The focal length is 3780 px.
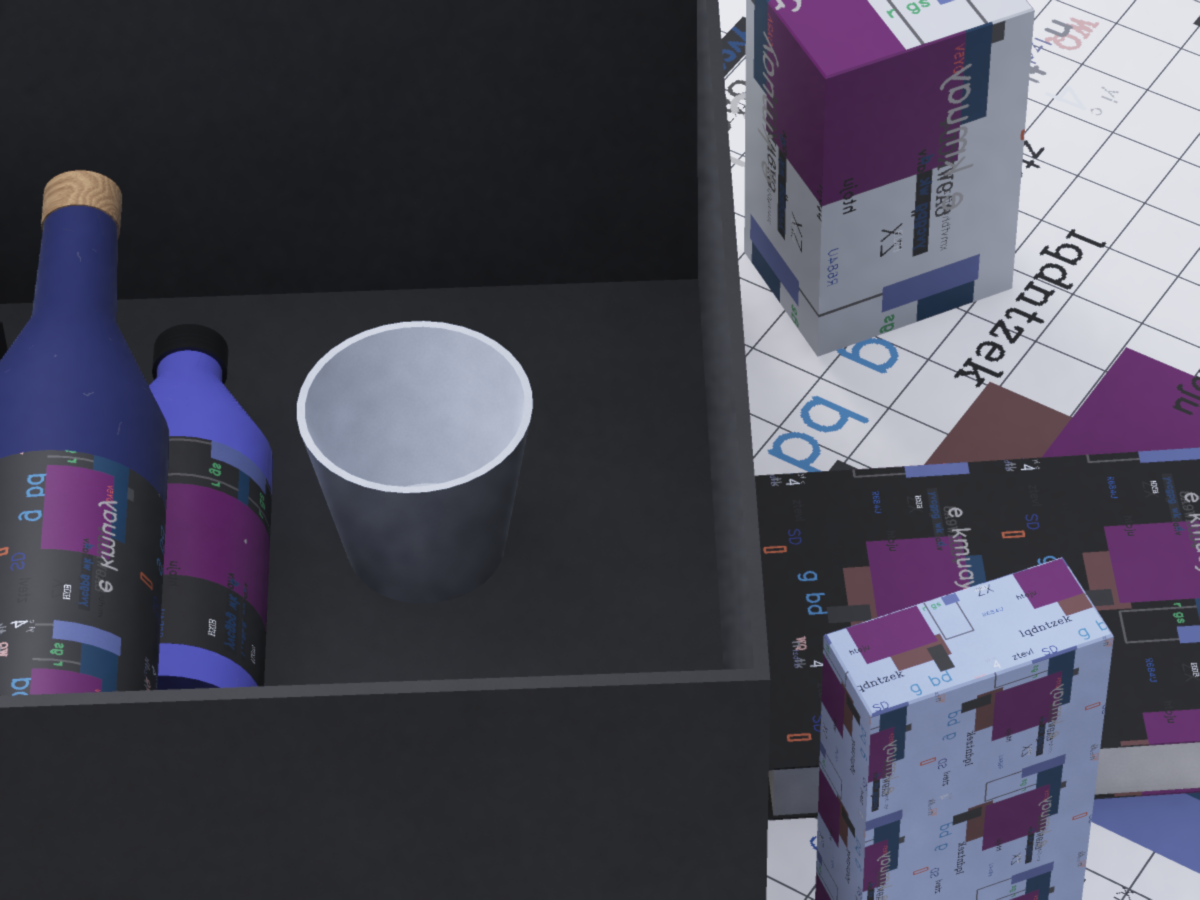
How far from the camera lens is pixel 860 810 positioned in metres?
1.249

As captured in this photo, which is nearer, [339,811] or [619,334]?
[339,811]

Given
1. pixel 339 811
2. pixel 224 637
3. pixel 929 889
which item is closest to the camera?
pixel 339 811

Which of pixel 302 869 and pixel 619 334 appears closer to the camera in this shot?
pixel 302 869

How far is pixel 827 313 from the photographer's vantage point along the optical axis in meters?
1.546

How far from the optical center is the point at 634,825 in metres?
1.217

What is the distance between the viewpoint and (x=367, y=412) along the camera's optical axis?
1481 millimetres

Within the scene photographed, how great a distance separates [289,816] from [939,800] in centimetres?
21.7

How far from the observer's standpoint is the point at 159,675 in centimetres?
136.2

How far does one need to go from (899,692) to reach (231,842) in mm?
220

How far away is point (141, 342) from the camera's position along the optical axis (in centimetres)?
157.4

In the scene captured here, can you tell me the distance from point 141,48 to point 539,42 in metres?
0.157

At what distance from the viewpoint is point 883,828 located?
4.113ft

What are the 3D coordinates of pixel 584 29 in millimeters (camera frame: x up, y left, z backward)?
(166, 6, -1489)

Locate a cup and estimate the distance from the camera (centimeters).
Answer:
[414, 436], 149.7 centimeters

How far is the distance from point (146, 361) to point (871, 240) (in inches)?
11.97

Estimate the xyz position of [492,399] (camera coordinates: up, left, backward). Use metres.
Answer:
(0.020, 0.042, -1.470)

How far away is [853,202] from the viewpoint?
150.6 cm
